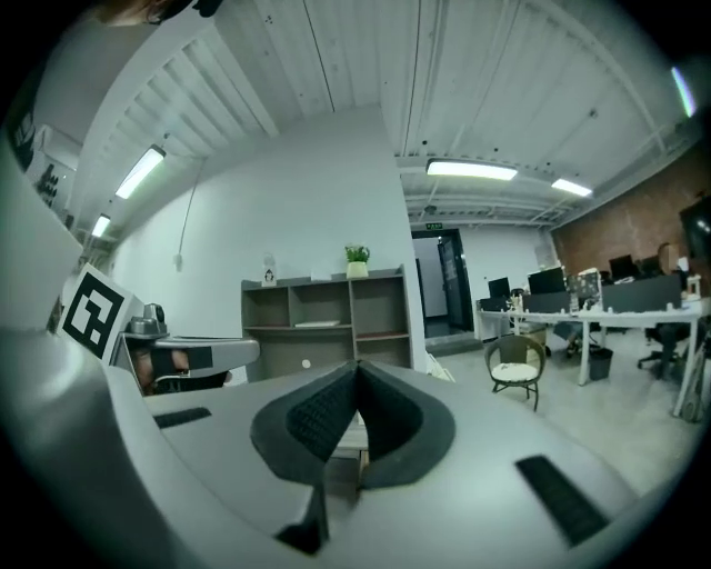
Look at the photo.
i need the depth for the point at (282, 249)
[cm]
I'd estimate 93.9 centimetres.

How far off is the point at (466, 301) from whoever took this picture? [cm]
About 299.9 centimetres.

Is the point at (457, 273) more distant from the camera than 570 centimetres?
no

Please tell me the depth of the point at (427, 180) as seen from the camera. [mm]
About 2023 millimetres.

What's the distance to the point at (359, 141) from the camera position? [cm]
The depth is 99.6 centimetres.

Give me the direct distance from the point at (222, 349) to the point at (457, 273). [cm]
Roughly 375.5 centimetres in a straight line.

